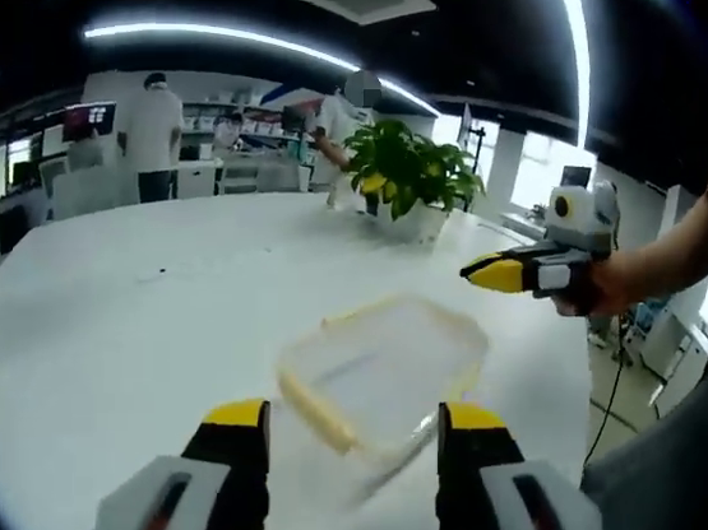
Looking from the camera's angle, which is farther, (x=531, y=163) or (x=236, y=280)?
(x=531, y=163)

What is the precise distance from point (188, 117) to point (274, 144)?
2045mm

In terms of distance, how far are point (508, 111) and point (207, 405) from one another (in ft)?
20.599

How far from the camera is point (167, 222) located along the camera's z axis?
57.8 cm

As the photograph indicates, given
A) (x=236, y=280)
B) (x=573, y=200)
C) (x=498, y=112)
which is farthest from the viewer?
(x=498, y=112)

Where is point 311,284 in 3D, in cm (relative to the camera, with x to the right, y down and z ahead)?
(-6.5, 3.0, 41.2)

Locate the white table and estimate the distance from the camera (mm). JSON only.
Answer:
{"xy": [143, 333], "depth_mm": 231}

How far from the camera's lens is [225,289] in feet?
1.156

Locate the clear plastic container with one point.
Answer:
(392, 365)

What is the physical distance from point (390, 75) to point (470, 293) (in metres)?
5.545

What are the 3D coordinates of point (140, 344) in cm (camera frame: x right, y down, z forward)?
(-23.1, 8.2, 21.5)

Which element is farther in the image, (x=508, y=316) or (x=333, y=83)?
(x=333, y=83)

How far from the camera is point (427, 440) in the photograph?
189mm

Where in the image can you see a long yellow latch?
[315, 409]

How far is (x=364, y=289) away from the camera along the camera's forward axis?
429 mm

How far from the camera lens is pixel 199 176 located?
2.438 metres

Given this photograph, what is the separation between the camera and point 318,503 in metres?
0.126

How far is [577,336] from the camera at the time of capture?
0.391 m

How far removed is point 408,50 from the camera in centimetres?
338.6

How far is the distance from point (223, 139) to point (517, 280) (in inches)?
218.79

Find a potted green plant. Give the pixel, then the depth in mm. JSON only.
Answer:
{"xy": [405, 173], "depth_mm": 629}
